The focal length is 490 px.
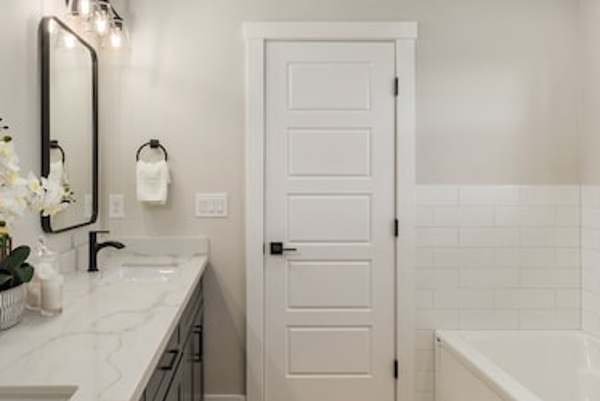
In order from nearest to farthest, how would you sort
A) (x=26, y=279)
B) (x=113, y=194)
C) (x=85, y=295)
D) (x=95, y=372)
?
1. (x=95, y=372)
2. (x=26, y=279)
3. (x=85, y=295)
4. (x=113, y=194)

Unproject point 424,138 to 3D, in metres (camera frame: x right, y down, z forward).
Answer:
(0.69, -0.36, 2.82)

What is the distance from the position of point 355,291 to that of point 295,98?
1.12m

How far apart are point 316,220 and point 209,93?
93 cm

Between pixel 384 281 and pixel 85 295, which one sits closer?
pixel 85 295

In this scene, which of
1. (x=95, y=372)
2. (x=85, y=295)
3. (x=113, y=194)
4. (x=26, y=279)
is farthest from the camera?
(x=113, y=194)

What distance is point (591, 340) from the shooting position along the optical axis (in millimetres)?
2875

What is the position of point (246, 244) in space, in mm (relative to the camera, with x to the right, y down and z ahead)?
(-307, 238, 2732)

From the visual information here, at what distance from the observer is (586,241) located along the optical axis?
292 centimetres

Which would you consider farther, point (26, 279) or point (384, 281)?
point (384, 281)

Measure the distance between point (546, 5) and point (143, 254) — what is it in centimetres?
266

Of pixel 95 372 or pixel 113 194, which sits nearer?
pixel 95 372

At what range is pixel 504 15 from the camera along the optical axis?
9.26 ft

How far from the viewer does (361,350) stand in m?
2.87

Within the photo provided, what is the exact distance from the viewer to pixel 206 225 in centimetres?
273

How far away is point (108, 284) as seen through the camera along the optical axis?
1.98 meters

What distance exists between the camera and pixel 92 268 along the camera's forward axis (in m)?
2.26

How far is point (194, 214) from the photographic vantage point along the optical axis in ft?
8.91

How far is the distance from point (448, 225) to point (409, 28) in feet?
3.68

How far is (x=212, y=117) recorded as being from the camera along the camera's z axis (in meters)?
2.69

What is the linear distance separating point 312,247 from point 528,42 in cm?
169

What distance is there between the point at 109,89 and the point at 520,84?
231 cm

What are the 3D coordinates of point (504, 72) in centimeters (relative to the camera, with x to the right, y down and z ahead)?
(114, -73, 284)
